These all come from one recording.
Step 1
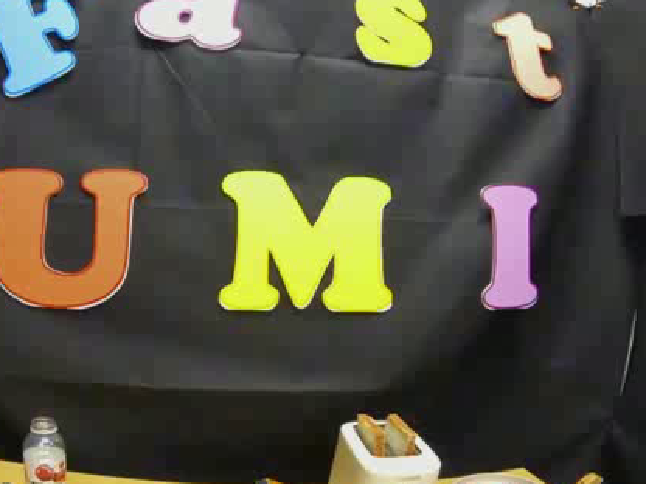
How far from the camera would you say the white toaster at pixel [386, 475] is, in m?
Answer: Approximately 0.579 meters
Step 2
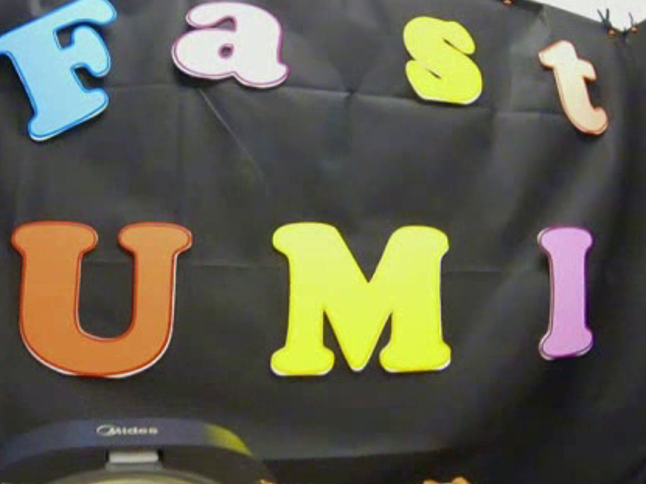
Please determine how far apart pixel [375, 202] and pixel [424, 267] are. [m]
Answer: Approximately 0.161 meters
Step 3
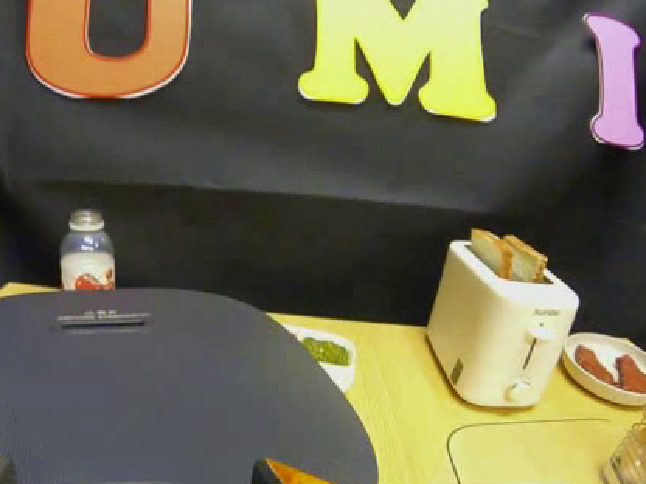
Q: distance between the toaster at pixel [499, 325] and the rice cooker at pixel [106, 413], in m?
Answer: Approximately 0.434 meters
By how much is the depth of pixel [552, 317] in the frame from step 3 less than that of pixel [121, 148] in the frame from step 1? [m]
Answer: 0.398 meters
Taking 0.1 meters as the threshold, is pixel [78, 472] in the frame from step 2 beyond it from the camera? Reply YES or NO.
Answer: YES
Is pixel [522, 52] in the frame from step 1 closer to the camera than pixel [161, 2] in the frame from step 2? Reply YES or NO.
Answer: NO
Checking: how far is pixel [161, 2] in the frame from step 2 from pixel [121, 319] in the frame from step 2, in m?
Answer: Approximately 0.774 meters
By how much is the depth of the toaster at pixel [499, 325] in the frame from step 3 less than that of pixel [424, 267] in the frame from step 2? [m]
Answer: 0.404 meters
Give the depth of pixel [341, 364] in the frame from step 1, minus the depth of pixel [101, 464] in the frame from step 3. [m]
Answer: 0.785 meters
